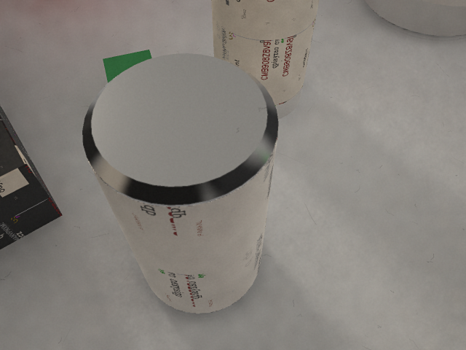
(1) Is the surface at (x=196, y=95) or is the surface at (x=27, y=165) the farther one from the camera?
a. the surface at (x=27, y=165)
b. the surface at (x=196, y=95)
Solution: a.
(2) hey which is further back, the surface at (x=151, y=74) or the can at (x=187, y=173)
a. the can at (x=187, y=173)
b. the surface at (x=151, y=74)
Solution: b.
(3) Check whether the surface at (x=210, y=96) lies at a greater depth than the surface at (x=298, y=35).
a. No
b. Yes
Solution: a.
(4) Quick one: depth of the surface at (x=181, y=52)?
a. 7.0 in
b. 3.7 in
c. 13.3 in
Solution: c.
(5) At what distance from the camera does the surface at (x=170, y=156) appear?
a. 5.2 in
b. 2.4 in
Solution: a.
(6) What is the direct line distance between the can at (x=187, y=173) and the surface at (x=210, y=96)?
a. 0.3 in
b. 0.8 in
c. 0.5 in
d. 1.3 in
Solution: d.
